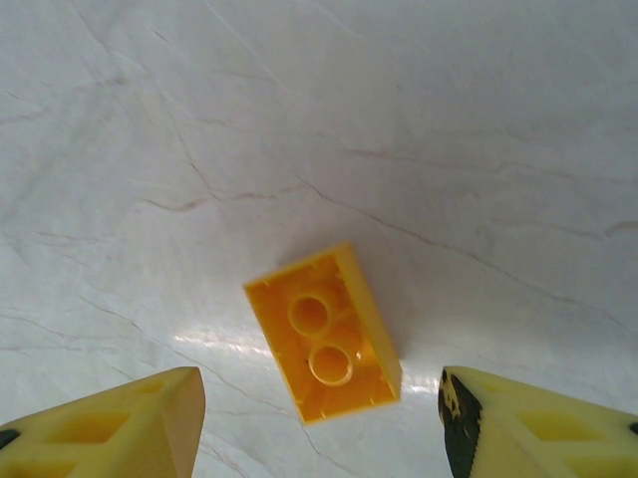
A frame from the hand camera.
Point column 334, row 300: more than 8 cm from the lens or not? Yes or no?
Yes.
Verify: point column 586, row 134 has smaller depth from the camera than point column 125, row 213. Yes or no?
Yes.
Depth of point column 75, row 412 from the viewer in centimetres? Roughly is fine. Answer in a sentence.
The camera sees point column 75, row 412 at a depth of 7 cm.
I need to know if point column 545, row 69 is closer than 4.6 cm to the camera. Yes or no?
No.
Point column 521, row 104 — depth in centimetres? Roughly is fine. Answer in a sentence.
Looking through the camera, point column 521, row 104 is about 11 cm away.
Guess how far point column 144, row 125 is from the lens. I need it in centimetres. Roughly is fine. Answer in a sentence.
The camera's distance to point column 144, row 125 comes out to 15 cm.
